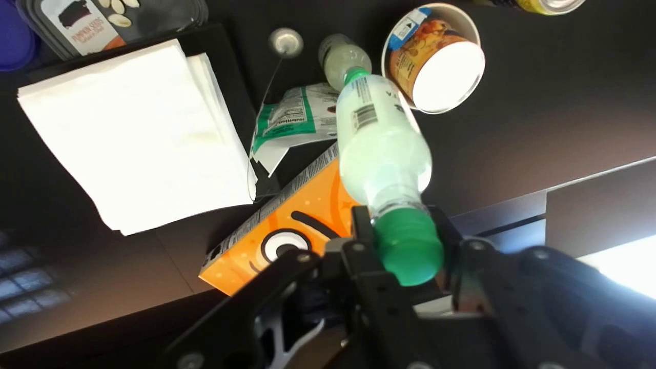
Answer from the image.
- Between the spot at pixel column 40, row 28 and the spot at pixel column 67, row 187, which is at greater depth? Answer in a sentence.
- The spot at pixel column 67, row 187 is the more distant one.
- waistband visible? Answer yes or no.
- no
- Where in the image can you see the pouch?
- column 293, row 115
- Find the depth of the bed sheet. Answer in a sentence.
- No bed sheet in view, so I can't say.
